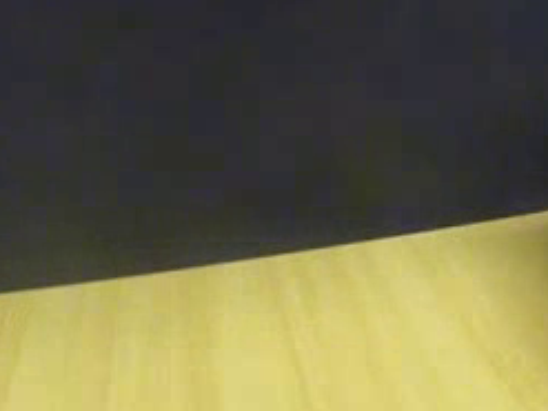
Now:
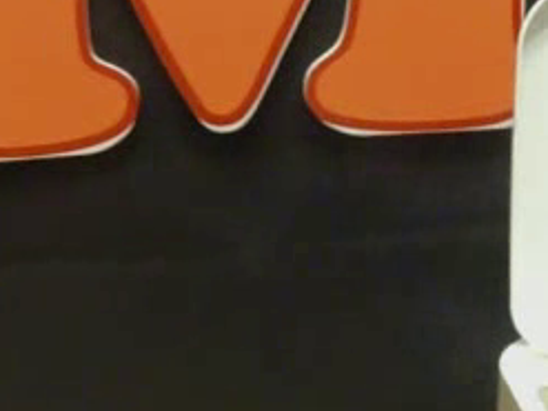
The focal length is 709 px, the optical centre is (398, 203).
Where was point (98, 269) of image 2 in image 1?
out of view
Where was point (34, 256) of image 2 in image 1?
out of view
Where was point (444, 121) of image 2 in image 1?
out of view
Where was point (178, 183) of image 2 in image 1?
out of view
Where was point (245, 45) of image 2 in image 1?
out of view
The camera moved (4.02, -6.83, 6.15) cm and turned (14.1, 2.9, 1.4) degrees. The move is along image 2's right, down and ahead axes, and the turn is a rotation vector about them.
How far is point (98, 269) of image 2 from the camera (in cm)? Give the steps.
In image 1: out of view, so can't triangulate
Estimated depth ≈ 21.6 cm
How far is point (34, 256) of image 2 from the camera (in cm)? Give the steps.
In image 1: out of view, so can't triangulate
Estimated depth ≈ 20.7 cm
